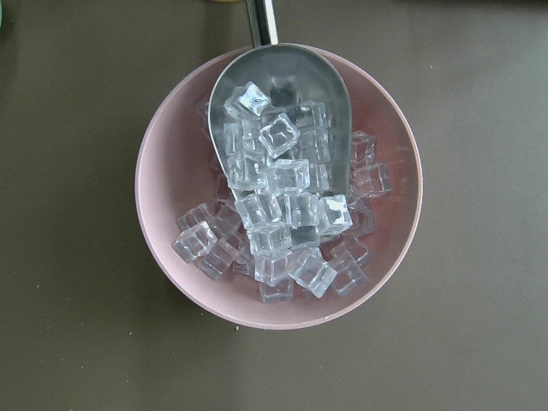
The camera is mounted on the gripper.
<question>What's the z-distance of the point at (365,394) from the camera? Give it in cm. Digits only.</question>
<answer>35.6</answer>
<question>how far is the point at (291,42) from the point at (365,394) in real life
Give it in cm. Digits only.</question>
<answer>33.3</answer>
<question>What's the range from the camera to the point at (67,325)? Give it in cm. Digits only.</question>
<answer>36.4</answer>
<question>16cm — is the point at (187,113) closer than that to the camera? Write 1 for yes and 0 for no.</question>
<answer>0</answer>
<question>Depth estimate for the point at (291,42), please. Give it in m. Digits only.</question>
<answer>0.378</answer>
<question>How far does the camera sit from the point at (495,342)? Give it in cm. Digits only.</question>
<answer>35.7</answer>
